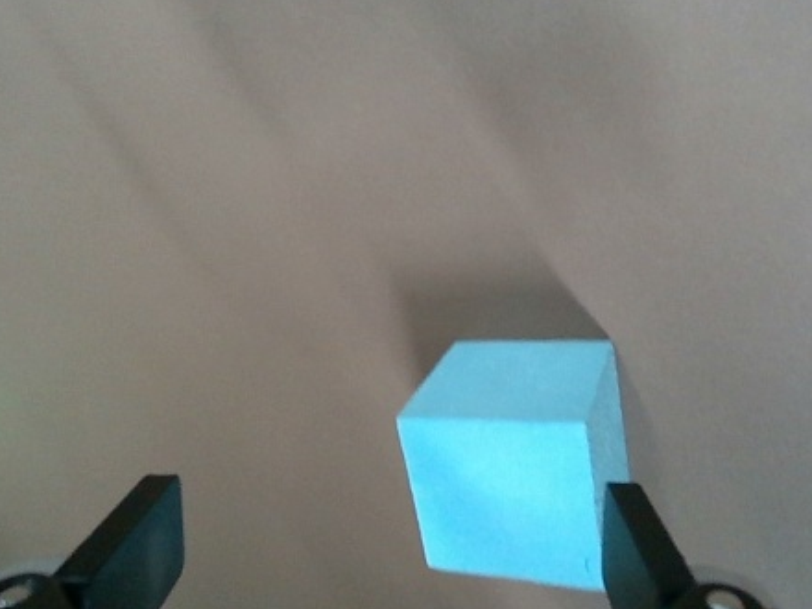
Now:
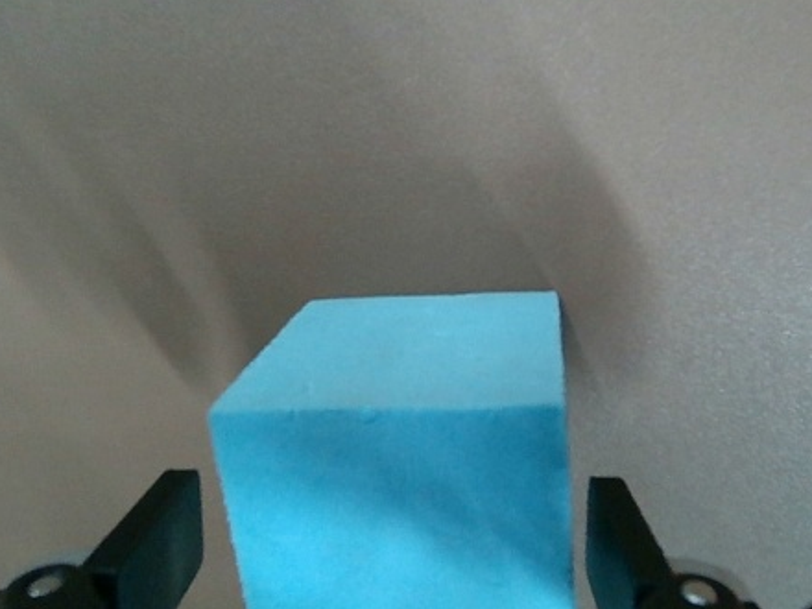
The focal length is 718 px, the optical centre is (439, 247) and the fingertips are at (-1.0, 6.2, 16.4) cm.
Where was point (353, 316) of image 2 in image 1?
[482, 355]
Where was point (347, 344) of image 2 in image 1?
[474, 377]
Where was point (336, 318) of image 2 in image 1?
[472, 356]
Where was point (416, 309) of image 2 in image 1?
[520, 351]
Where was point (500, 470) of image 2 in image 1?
[553, 462]
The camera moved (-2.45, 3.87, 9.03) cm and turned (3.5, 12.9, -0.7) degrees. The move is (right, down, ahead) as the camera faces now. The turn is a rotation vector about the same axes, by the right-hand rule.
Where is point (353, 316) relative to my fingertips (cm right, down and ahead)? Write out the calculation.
In image 1: (482, 355)
Lens distortion: small
Without the rotation = (482, 355) rotated by (-3.5, -12.9, 0.7) degrees = (317, 402)
Parallax in y = 402 − 316 = 86 px
Pixels from centre = 402 − 247 = 155 px
Depth = (focal length × move down − pixels from centre × move ahead) / parallax = (718 × 3.87 − 155 × 9.03) / 86 = (2778.66 − 1399.65) / 86 = 1379.01 / 86 = 16.0 cm
Right of the camera = (x − centre x) × depth / focal length = (353 − 439) × 16.0 / 718 = -1.9 cm
Down from the camera = (y − centre y) × depth / focal length = (316 − 247) × 16.0 / 718 = 1.5 cm
From the fingertips = (right, down, depth) − fingertips = (-1.9, 1.5, 16.0) − (-1.0, 6.2, 16.4) = (-0.9, -4.7, -0.4) cm
Would closing now pinch that exact spot? no
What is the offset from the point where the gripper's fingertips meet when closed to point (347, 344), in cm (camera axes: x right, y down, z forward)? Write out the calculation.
In image 1: (474, 377)
Lens distortion: small
Without the rotation = (474, 377) rotated by (-3.5, -12.9, 0.7) degrees = (308, 425)
Parallax in y = 425 − 344 = 81 px
Pixels from centre = 425 − 247 = 178 px
Depth = (focal length × move down − pixels from centre × move ahead) / parallax = (718 × 3.87 − 178 × 9.03) / 81 = (2778.66 − 1607.34) / 81 = 1171.32 / 81 = 14.5 cm
Right of the camera = (x − centre x) × depth / focal length = (347 − 439) × 14.5 / 718 = -1.9 cm
Down from the camera = (y − centre y) × depth / focal length = (344 − 247) × 14.5 / 718 = 2.0 cm
From the fingertips = (right, down, depth) − fingertips = (-1.9, 2.0, 14.5) − (-1.0, 6.2, 16.4) = (-0.9, -4.2, -1.9) cm
Would closing now pinch that exact spot? no
